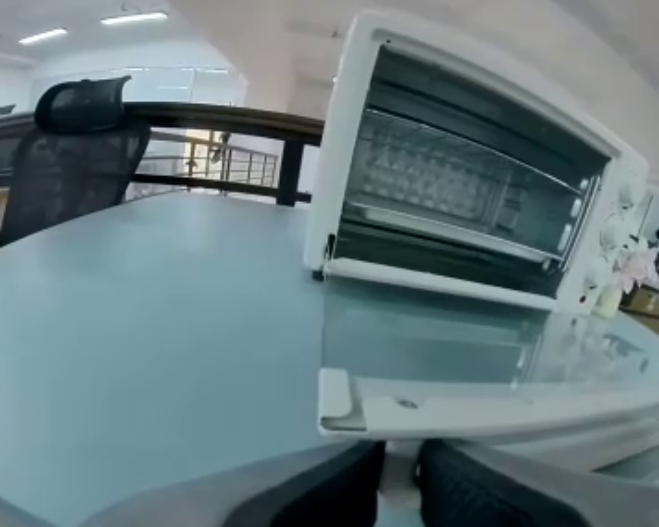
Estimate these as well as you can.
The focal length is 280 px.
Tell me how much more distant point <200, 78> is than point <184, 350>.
about 400.7 cm
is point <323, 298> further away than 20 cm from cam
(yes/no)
yes
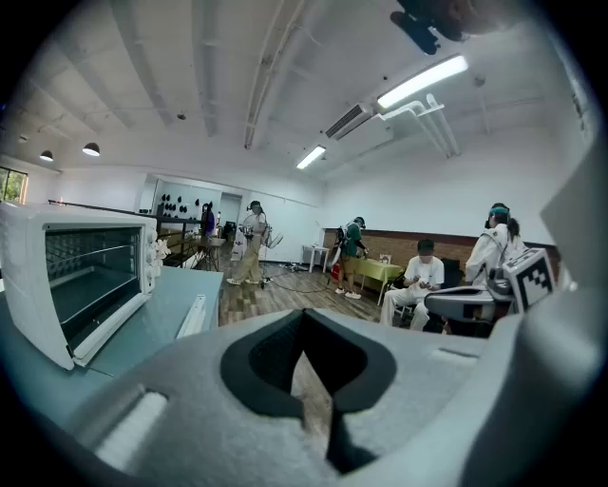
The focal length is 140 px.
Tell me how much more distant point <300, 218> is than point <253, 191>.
about 66.8 cm
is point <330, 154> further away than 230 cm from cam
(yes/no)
yes
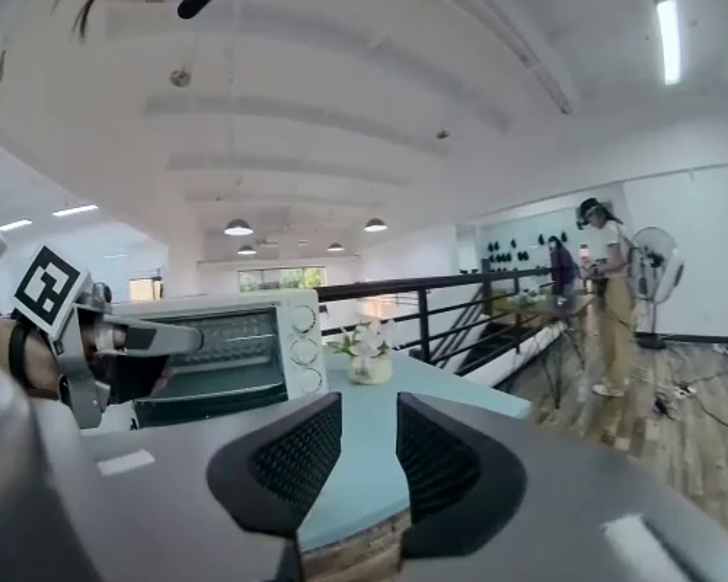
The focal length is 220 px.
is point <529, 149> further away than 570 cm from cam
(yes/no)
no
